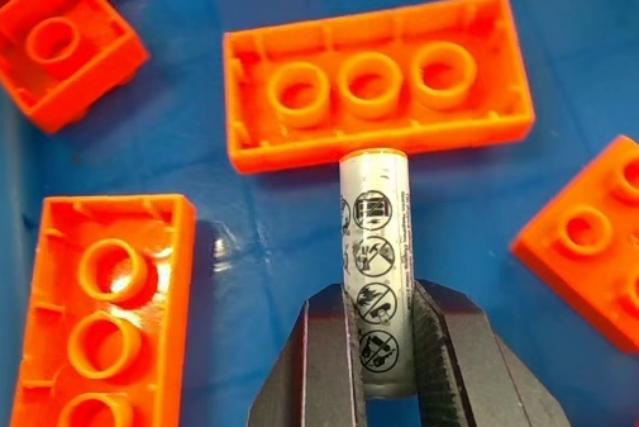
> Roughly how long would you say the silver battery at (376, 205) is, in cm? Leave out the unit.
4.9
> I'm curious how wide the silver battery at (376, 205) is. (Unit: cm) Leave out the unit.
1.3
